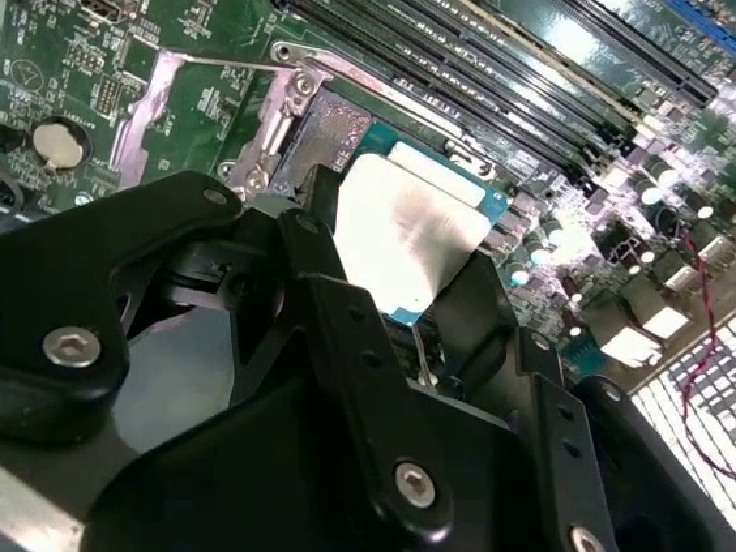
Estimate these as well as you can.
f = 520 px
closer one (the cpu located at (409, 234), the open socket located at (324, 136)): cpu
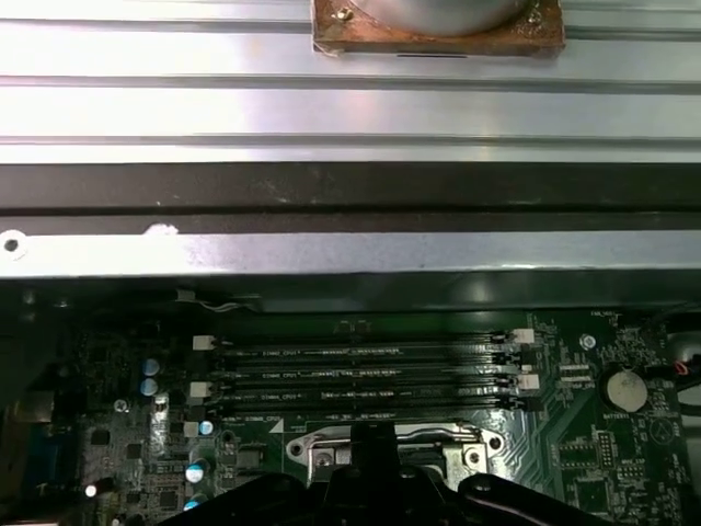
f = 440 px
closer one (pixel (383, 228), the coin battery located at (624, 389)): pixel (383, 228)
